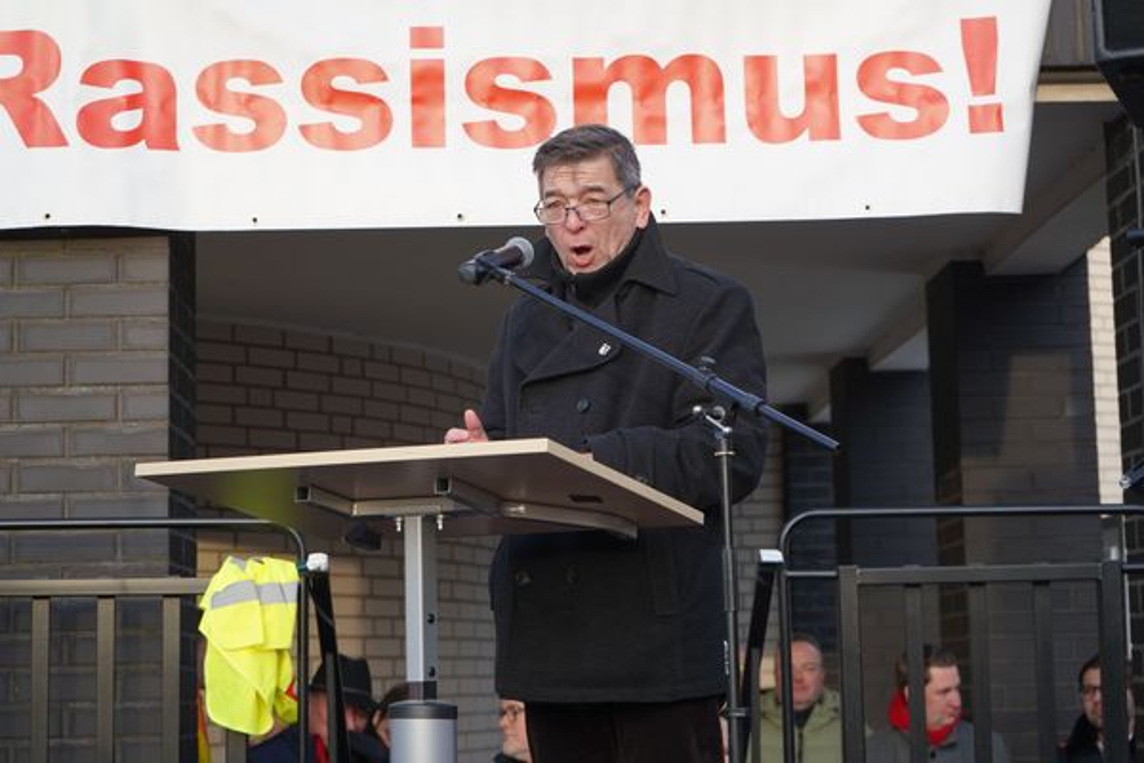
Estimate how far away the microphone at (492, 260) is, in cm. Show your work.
Opposite edges: (461, 280), (534, 247)
True size across the line of sight ≈ 14.2 cm
Apparent size = √((534 − 461)² + (280 − 247)²) = 80 px
Focal length ≈ 3230 px
Depth = focal length × true size / apparent size = 3230 × 14.2 / 80 = 573.3 cm
